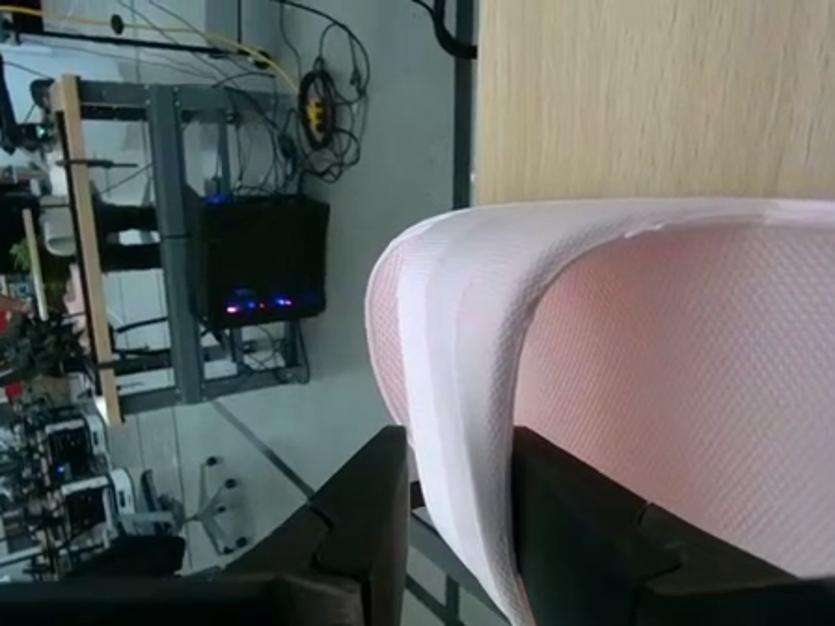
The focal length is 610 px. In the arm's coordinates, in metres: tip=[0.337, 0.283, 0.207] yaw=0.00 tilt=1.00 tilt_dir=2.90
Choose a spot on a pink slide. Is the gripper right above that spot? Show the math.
Pink slide: pixel (731, 343)
Going straight down, the gripper lands at: (665, 397)
Error right in the image: about 0.019 m
Error up in the image: about 0.016 m
Image right, in the arm's axes = (cos(yaw), sin(yaw)) = (cos(0.00), sin(0.00)) = (1.000, 0.000)
Image up, in the arm's axes = (-sin(yaw), cos(yaw)) = (0.000, 1.000)
Move = error right * image right + error up * image up = 0.019 * (1.000, 0.000) + 0.016 * (0.000, 1.000) = (0.019, 0.016) m
New position = tip + move = (0.337, 0.283) + (0.019, 0.016) = (0.356, 0.299) m
Distance to move = sqrt(0.019^2 + 0.016^2) = 0.025 m
Lined up (within 0.02 m)? 0.025 >= 0.02, so no
